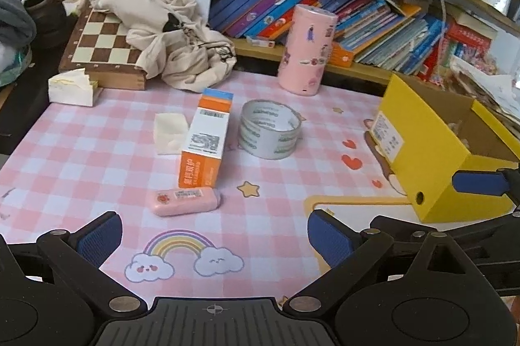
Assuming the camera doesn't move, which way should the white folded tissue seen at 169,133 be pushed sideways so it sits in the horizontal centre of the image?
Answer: right
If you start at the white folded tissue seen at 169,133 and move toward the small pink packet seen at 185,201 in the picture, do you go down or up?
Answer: down
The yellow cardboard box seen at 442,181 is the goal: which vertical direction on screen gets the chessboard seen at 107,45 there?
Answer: down
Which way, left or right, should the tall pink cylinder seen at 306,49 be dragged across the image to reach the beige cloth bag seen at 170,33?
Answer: left
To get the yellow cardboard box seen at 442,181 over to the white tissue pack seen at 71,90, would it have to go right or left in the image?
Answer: left
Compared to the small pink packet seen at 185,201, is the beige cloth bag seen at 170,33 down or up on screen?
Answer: up
